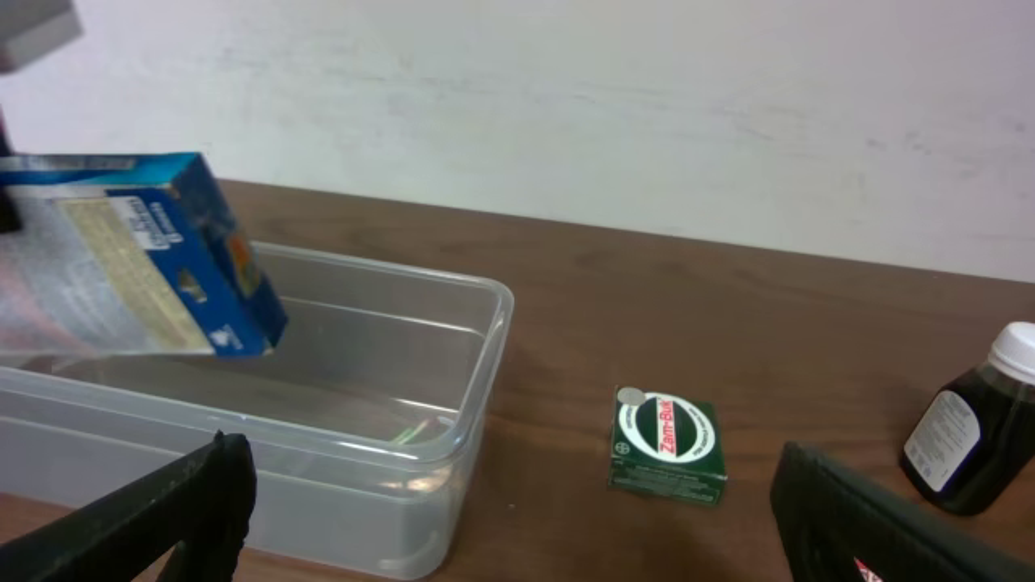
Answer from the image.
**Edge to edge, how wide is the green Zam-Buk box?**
61 millimeters

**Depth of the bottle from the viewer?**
283 millimeters

